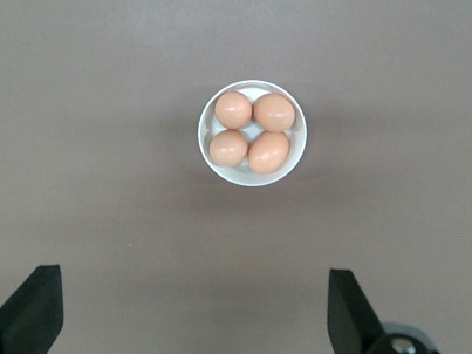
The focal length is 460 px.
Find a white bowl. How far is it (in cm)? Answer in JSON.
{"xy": [240, 175], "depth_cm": 51.4}
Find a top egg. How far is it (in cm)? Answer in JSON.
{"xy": [232, 110], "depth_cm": 49.0}
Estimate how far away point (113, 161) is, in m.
0.558
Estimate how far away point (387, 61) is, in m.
0.533
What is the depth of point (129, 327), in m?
0.594
